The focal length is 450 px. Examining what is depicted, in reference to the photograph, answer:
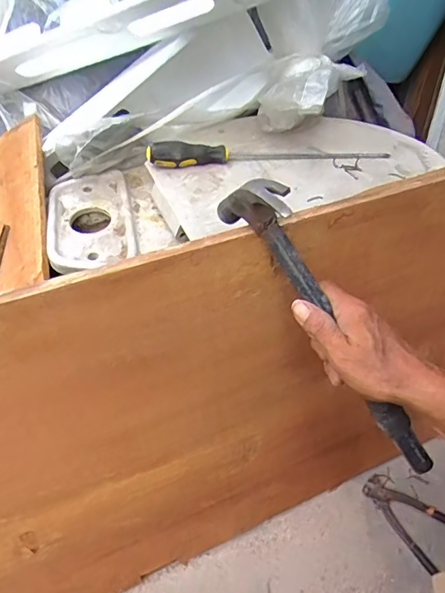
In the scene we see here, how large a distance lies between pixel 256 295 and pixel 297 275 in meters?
0.059

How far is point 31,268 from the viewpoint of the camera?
58.2cm

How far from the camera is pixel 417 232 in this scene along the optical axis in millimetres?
516

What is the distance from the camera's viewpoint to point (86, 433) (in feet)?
1.516

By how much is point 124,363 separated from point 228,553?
409mm

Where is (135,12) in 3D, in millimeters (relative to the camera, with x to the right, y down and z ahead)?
(-104, -340, 544)

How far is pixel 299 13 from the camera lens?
614 millimetres

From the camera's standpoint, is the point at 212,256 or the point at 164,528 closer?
the point at 212,256

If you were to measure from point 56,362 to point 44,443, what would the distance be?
0.314 feet

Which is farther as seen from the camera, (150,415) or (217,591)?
(217,591)

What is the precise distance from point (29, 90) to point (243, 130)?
34.1 centimetres

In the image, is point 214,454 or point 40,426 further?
point 214,454

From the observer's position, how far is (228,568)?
26.09 inches

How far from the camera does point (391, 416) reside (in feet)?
1.457

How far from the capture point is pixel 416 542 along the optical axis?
0.692 metres

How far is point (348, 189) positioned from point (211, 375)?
322mm

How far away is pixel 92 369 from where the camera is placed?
430 millimetres

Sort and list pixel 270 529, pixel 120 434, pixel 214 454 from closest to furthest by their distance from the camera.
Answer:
pixel 120 434 → pixel 214 454 → pixel 270 529

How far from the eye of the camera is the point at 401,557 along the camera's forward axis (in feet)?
2.226

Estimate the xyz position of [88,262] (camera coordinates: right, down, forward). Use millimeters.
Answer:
(-167, -43, 564)

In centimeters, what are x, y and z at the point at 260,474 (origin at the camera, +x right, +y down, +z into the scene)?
(5.2, 24.6, 62.9)

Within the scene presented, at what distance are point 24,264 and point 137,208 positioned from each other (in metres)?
0.167

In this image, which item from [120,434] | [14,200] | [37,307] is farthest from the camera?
[14,200]
